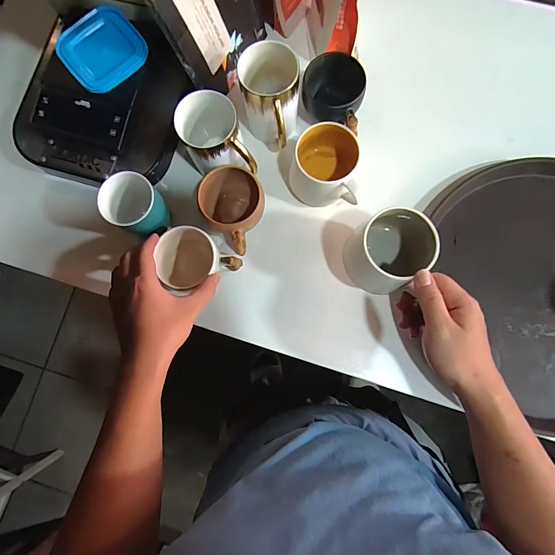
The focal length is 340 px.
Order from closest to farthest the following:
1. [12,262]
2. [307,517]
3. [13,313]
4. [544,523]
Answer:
[307,517] < [544,523] < [12,262] < [13,313]

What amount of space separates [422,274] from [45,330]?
5.271 ft

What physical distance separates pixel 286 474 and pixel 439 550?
12.2 cm

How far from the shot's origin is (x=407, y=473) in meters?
0.303

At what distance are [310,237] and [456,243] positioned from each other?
0.637ft

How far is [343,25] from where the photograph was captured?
0.463 m

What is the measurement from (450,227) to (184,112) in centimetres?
36.9

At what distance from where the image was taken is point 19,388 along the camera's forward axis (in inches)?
54.89

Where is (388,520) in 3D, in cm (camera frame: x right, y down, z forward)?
(7.9, 17.3, 24.3)

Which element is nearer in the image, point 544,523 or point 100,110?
point 544,523

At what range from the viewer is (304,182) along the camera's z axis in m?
0.424

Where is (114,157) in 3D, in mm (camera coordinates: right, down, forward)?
(-218, -161, 457)

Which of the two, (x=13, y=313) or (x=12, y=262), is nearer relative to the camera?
(x=12, y=262)

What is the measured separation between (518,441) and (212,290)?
326 mm

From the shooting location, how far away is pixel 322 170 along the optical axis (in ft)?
1.570

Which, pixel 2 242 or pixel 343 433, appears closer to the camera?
pixel 343 433

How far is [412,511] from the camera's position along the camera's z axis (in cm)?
26.2

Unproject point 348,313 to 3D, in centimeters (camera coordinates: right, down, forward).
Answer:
(9.5, 4.9, 45.8)

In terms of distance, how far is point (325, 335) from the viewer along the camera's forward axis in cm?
45.9

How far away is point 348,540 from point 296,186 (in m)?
0.368

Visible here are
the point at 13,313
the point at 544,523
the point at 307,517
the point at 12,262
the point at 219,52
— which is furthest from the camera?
the point at 13,313

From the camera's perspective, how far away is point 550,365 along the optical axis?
427 mm

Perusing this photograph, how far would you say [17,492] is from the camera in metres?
1.203
